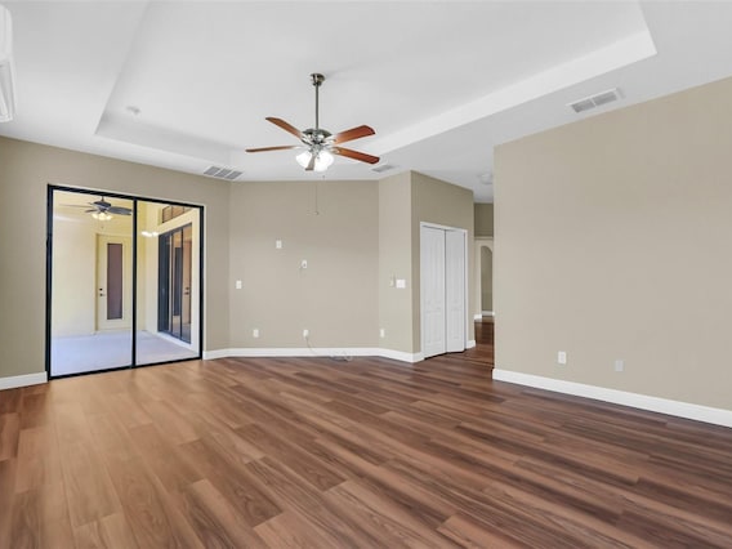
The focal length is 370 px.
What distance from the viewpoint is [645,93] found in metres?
3.21

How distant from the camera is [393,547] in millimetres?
1725

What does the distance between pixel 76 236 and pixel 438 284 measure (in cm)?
521

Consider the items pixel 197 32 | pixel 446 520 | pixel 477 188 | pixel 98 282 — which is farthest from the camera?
pixel 477 188

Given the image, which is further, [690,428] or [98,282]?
[98,282]

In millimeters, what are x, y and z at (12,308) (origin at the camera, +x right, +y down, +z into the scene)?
(-4029, 389, 4363)

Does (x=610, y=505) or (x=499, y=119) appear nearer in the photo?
(x=610, y=505)

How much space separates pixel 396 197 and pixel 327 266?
156 cm

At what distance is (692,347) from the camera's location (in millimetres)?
3144

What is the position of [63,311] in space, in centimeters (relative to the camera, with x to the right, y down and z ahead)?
(-389, 47, 491)

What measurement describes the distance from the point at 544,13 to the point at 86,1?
2.91 metres

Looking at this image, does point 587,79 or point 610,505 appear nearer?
point 610,505

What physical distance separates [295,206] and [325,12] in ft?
12.2

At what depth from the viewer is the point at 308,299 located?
6.06m

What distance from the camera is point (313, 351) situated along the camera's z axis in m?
6.00

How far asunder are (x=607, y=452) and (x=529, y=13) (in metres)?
3.15

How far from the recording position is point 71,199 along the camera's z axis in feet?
16.3

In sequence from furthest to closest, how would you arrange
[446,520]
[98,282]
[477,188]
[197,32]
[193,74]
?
[477,188] → [98,282] → [193,74] → [197,32] → [446,520]

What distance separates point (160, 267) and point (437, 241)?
478 centimetres

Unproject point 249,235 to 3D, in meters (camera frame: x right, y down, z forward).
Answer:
(-1.89, -0.64, 6.08)

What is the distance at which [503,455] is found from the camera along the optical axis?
2.58 m

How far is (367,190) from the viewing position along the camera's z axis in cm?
608

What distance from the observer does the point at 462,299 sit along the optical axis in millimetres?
6442
